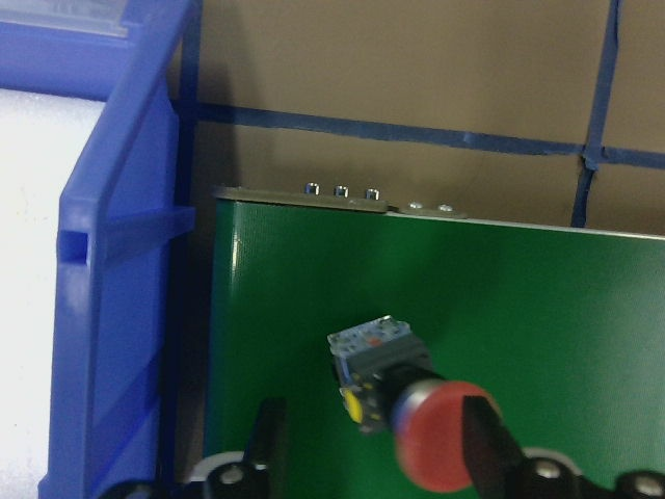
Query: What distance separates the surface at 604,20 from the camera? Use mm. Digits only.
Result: 285
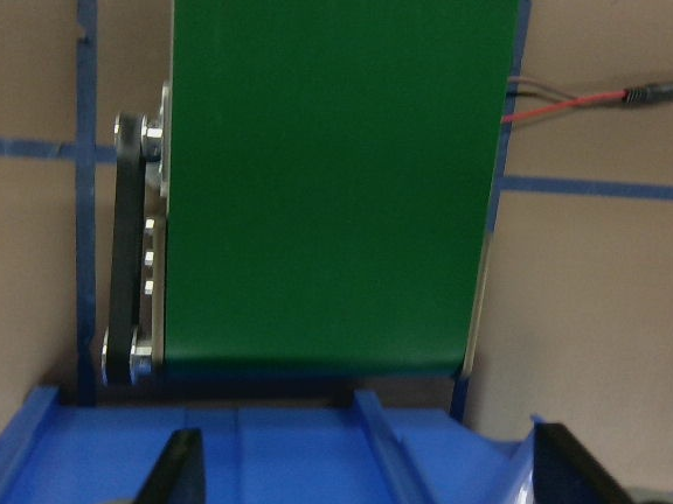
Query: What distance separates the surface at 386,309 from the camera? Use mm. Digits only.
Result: 264
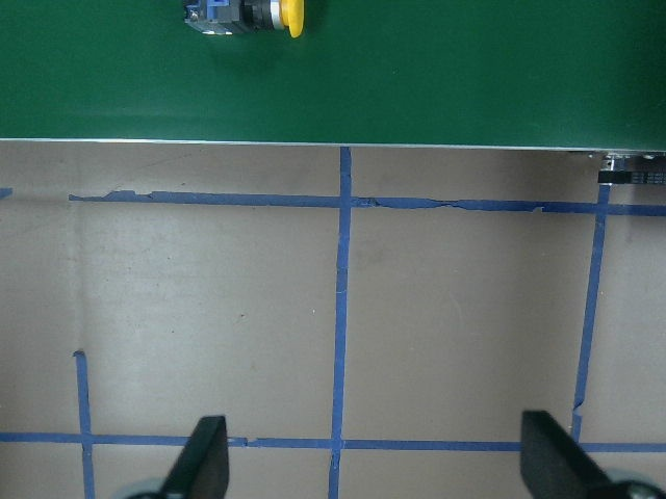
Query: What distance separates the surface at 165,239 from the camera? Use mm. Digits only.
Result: 446
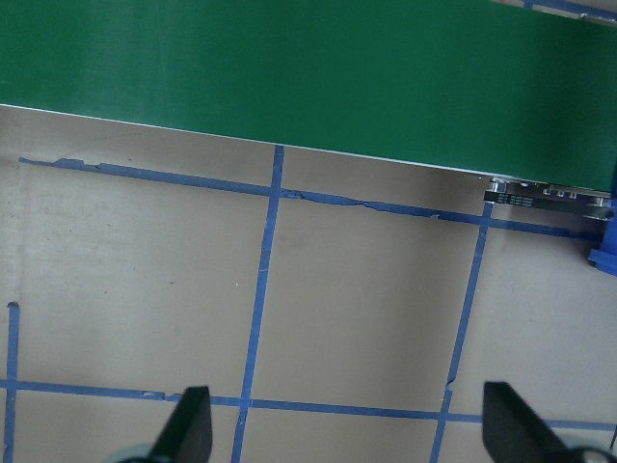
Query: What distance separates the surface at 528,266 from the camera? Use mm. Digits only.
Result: 518
